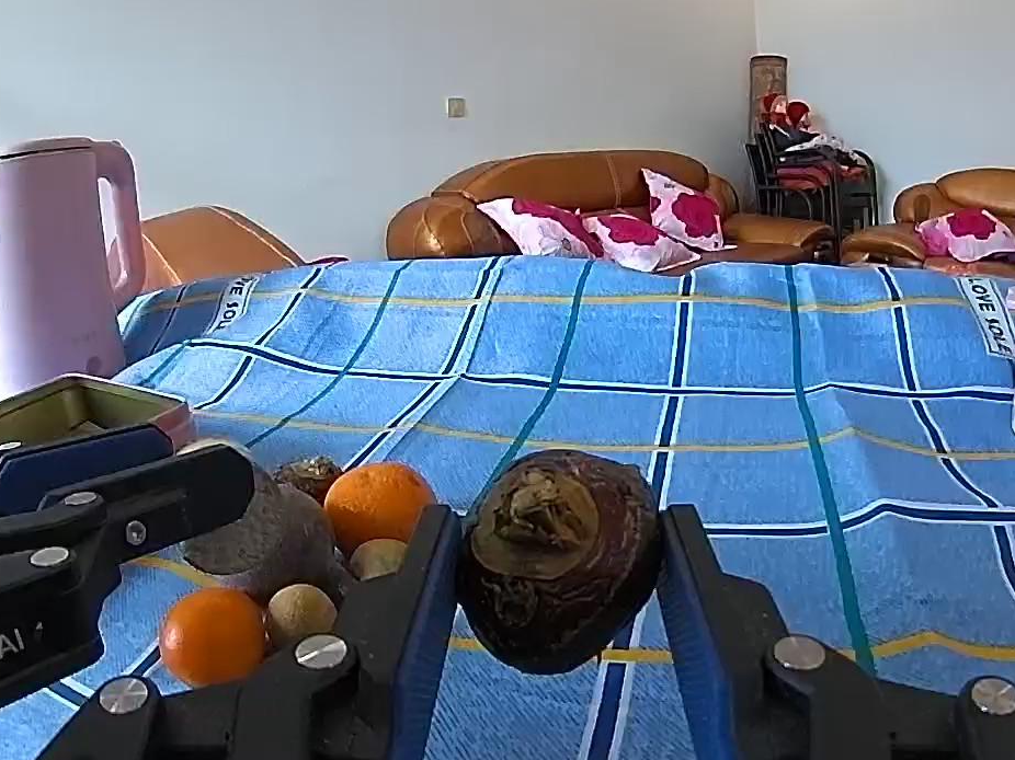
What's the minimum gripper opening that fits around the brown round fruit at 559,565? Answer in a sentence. My estimate is 33 millimeters.
